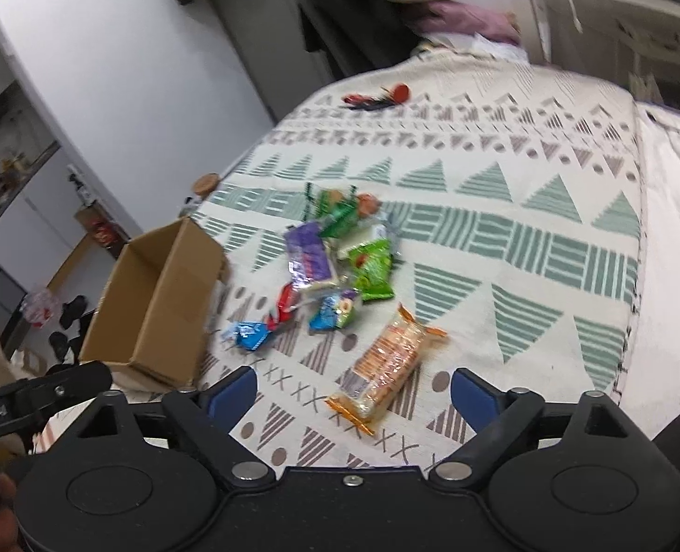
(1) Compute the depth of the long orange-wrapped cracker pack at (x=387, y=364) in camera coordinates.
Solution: 25.3 cm
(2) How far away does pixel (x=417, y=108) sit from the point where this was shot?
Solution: 55.5 cm
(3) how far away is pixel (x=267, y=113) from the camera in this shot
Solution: 168.6 cm
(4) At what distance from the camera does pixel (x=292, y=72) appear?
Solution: 139.9 cm
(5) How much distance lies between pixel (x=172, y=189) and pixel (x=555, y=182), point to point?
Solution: 149.4 cm
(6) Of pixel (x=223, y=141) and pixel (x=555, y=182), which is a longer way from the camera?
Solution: pixel (x=223, y=141)
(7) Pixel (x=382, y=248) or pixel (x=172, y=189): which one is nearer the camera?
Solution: pixel (x=382, y=248)
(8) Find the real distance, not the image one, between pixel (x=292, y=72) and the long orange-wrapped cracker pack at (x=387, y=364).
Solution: 154.6 cm
